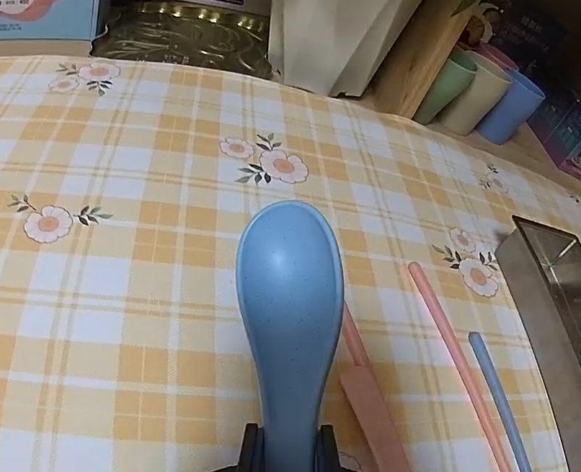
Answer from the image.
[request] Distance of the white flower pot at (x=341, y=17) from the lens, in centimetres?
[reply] 40.2 cm.
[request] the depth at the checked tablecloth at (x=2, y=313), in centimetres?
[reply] 19.5 cm.
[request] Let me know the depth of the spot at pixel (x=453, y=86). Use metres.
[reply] 0.477 m.
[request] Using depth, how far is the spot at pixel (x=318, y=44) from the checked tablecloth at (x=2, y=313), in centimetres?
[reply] 38.3 cm.
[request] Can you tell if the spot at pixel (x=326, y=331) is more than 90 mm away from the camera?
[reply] Yes.
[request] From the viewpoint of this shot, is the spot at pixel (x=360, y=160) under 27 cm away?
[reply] No.
